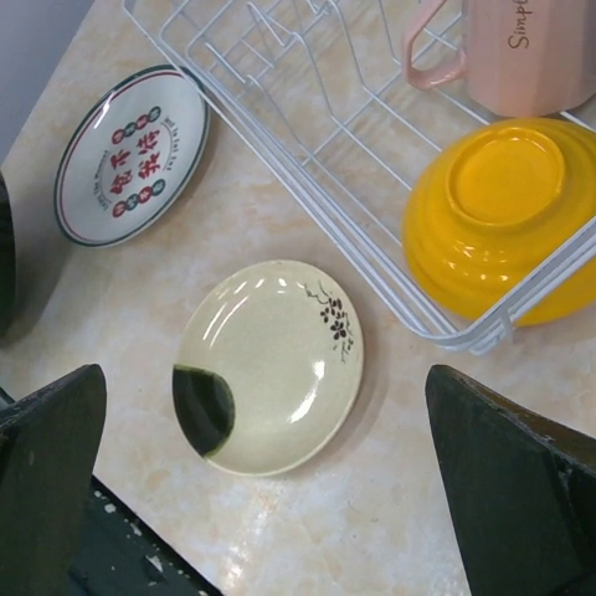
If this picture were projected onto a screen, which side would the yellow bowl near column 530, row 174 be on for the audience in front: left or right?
right
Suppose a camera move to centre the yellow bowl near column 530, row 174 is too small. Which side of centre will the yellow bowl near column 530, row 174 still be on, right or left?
right
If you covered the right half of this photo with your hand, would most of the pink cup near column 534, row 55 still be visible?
no
